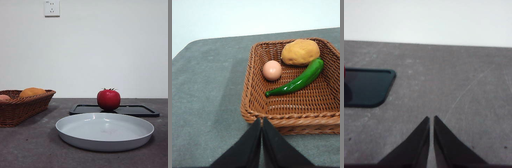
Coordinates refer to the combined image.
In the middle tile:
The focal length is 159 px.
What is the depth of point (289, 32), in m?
0.692
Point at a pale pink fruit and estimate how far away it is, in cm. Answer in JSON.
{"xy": [272, 70], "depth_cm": 33.1}
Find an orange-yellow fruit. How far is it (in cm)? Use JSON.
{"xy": [300, 52], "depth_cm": 36.2}
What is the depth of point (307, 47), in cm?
36.6
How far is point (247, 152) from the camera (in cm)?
7.7
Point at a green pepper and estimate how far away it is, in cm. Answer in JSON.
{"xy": [297, 80], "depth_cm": 30.9}
